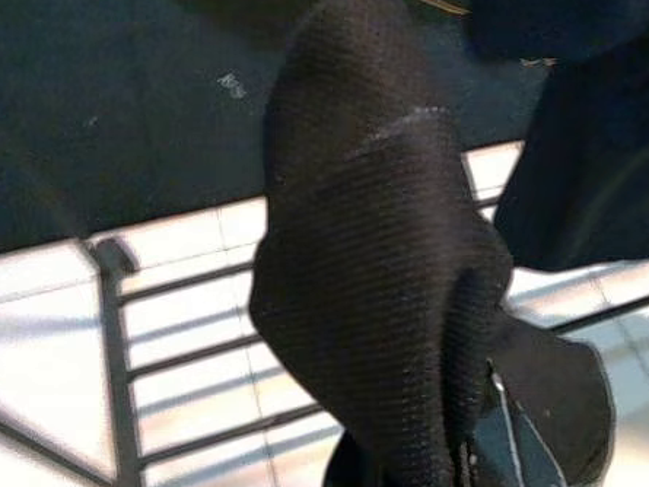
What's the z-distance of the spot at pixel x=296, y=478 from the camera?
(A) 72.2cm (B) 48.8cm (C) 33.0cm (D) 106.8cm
(A) 72.2cm
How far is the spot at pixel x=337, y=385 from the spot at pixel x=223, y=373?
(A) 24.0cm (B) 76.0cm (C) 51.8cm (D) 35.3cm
(B) 76.0cm
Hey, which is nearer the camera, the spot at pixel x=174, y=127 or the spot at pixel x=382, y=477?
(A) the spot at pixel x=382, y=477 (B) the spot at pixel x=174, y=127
(A) the spot at pixel x=382, y=477
